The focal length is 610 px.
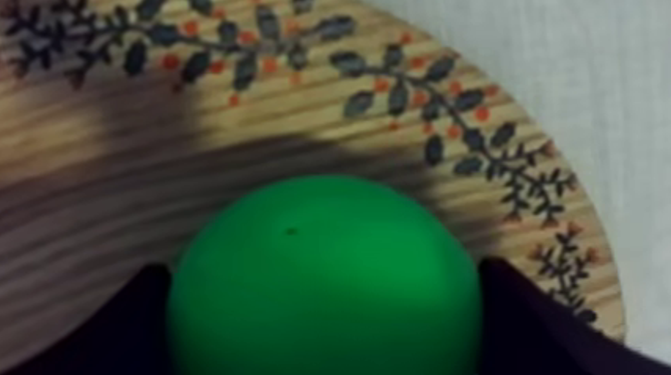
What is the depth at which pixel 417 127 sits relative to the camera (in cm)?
16.0

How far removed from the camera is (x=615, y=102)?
0.607ft

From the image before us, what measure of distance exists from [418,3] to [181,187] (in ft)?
0.263

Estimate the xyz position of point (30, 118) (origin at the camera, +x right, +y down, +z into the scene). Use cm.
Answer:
(-7.4, -1.7, 13.5)

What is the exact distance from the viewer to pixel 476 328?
0.390 ft

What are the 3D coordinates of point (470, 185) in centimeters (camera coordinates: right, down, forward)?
(3.8, 0.0, 16.8)

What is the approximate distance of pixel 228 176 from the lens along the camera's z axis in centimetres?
15.3

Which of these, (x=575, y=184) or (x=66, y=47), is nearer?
(x=66, y=47)

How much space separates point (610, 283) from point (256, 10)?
0.142 m

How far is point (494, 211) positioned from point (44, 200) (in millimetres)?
123

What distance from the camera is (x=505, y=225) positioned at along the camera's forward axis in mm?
174

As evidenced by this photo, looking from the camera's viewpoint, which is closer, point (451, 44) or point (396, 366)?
point (396, 366)

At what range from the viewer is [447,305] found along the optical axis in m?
0.113

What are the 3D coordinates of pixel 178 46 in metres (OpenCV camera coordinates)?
(-0.037, -0.034, 0.139)

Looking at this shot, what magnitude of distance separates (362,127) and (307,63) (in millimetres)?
22

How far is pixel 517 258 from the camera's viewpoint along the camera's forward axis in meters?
0.178

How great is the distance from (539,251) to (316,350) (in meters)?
0.099

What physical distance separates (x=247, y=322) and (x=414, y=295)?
1.21 inches

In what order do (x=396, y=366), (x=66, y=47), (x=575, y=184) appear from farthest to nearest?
(x=575, y=184), (x=66, y=47), (x=396, y=366)

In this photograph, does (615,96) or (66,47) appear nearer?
(66,47)

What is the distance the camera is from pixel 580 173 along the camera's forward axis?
18.7 cm

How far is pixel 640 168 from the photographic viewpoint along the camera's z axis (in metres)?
0.194

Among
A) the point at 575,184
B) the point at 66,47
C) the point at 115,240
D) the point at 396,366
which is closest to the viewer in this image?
the point at 396,366
